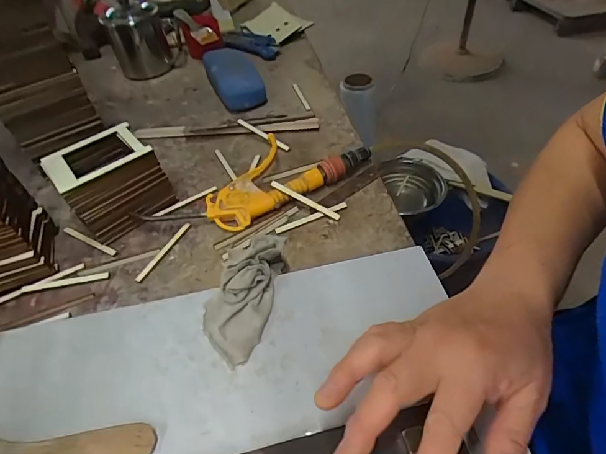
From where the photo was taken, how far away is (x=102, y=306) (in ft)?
1.201

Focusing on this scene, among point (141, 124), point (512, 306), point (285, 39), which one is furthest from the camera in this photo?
point (285, 39)

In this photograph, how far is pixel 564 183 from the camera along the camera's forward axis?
1.104 ft

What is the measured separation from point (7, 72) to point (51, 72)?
41 millimetres

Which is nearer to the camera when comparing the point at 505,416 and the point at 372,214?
the point at 505,416

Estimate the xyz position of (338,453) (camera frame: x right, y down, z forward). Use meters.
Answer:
(0.020, 0.128, 0.224)

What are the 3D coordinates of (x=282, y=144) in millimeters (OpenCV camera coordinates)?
(-26, -104, 499)

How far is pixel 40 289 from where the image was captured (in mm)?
378

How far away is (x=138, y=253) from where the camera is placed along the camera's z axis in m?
0.401

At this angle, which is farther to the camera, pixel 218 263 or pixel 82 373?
pixel 218 263

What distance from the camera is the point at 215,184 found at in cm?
47.2

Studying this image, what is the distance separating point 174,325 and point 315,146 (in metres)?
0.280

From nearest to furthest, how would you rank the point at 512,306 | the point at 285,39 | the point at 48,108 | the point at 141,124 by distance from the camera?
the point at 512,306 → the point at 48,108 → the point at 141,124 → the point at 285,39

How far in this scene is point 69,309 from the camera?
36.0 cm

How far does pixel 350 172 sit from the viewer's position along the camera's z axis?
450mm

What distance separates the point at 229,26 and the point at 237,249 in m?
0.582

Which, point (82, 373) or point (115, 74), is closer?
point (82, 373)

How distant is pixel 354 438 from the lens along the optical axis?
0.223m

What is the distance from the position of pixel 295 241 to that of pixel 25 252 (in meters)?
0.252

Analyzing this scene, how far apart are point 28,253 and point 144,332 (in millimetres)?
146

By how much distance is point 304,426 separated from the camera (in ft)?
0.874

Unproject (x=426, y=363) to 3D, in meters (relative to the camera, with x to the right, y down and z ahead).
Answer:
(0.073, 0.081, 0.234)

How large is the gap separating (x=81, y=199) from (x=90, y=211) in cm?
1.7
